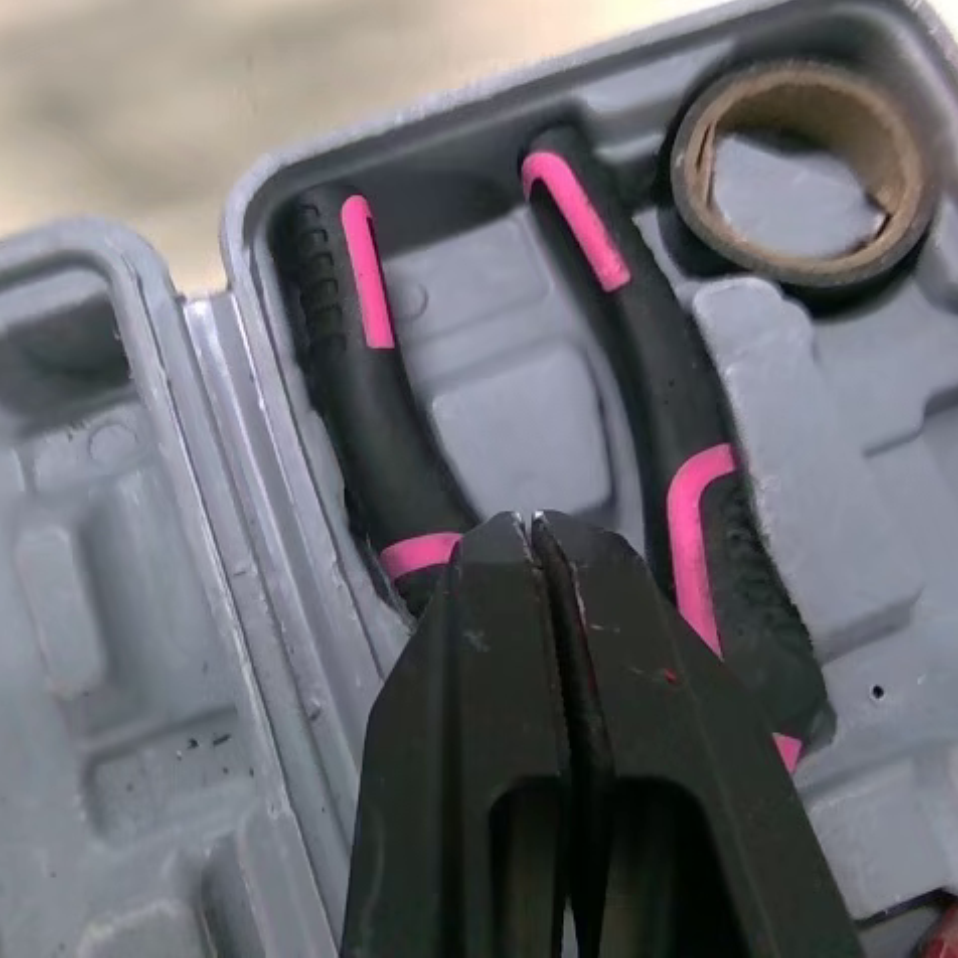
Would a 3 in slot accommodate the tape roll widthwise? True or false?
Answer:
true
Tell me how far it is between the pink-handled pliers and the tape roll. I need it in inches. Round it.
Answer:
about 2 in
